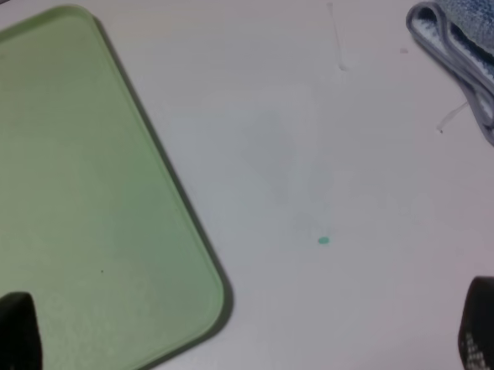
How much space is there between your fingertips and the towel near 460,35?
approx. 0.400 metres
